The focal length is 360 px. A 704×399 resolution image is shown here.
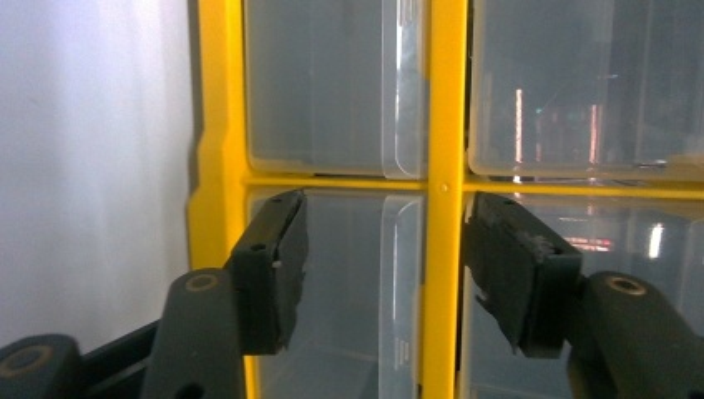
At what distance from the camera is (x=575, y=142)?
0.119 meters

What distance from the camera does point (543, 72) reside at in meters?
0.121

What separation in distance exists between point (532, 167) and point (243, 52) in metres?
0.127

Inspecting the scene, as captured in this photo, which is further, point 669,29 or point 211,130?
point 211,130

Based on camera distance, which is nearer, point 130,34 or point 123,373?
point 123,373

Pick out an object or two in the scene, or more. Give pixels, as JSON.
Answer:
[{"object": "clear drawer", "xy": [346, 281]}]

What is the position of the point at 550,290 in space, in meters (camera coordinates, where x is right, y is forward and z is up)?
(0.039, 0.071, -0.018)

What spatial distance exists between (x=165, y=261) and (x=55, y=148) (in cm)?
6.1

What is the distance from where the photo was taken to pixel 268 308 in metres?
0.073

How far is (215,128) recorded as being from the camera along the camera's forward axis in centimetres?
15.6

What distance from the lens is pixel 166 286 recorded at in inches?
6.14

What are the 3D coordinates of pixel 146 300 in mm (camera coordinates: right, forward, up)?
(-84, 147, -41)

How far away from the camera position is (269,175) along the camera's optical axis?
160mm

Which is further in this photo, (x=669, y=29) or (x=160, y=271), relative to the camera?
(x=160, y=271)

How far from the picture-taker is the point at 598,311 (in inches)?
2.40

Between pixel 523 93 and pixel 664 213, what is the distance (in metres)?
0.058

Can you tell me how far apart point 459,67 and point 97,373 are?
0.127 metres

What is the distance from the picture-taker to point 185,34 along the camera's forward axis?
0.157m
